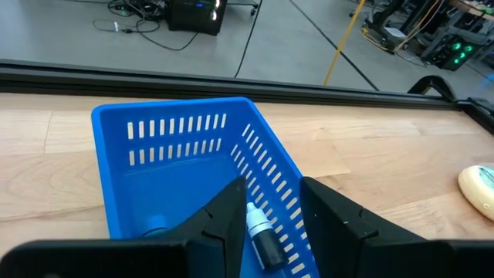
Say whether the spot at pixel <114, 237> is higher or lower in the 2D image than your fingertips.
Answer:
Lower.
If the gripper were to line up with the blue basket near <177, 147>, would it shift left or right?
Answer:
Left.
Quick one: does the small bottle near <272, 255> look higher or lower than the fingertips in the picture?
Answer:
Lower.
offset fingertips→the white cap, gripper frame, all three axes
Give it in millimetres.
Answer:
Left by 4 mm, then down by 59 mm, then forward by 50 mm.
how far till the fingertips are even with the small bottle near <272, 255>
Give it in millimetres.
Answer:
32 mm.
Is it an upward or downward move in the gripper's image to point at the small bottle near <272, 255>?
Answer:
Down.
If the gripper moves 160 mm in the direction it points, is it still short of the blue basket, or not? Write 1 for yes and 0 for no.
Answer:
0
